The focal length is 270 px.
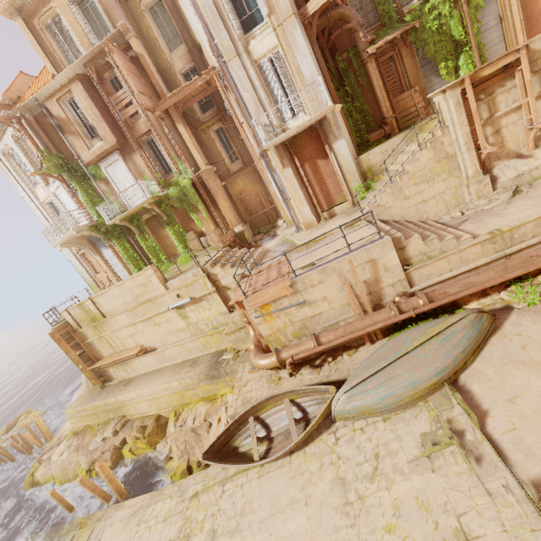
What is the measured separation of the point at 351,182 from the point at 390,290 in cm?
629

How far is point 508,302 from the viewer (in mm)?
8102

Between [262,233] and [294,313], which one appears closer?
[294,313]

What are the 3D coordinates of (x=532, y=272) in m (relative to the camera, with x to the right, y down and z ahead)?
(7.96, 0.06, 8.23)

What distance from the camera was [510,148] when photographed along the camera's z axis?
33.7 feet

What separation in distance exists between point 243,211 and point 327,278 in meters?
12.2

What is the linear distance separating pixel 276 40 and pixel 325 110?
395cm

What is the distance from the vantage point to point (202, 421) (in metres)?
12.7

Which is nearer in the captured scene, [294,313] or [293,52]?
[294,313]

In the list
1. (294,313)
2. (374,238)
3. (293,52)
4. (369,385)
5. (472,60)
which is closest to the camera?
(369,385)

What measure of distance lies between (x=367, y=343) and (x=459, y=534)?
5.19 m

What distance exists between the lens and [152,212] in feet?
60.8

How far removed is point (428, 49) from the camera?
522 inches

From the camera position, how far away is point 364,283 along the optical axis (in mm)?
9125

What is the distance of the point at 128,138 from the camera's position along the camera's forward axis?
665 inches

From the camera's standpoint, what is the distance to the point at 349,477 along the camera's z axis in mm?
6812

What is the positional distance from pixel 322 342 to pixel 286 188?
8.00 m

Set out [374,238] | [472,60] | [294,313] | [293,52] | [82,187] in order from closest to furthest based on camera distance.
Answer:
1. [374,238]
2. [294,313]
3. [293,52]
4. [472,60]
5. [82,187]

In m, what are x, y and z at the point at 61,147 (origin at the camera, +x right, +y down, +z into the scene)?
(-13.67, -8.04, 17.67)

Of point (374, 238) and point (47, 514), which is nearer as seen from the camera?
point (374, 238)

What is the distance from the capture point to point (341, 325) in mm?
9727

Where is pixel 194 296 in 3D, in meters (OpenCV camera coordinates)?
(-3.89, 1.32, 13.90)

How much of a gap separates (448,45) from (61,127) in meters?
22.1
